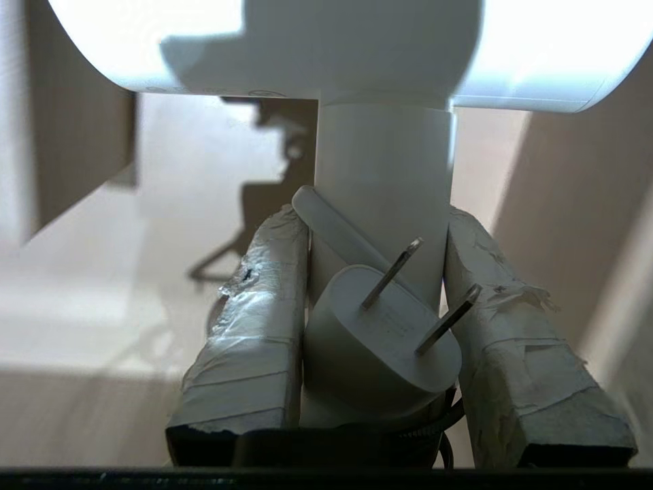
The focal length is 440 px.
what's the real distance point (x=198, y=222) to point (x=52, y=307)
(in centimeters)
~12.2 cm.
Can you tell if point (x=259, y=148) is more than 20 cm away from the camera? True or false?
True.
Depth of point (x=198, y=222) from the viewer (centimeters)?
~30.4 cm.
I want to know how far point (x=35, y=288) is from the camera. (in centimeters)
~30.5 cm.
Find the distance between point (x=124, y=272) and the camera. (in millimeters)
~310 mm.
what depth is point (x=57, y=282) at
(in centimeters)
~30.6 cm.
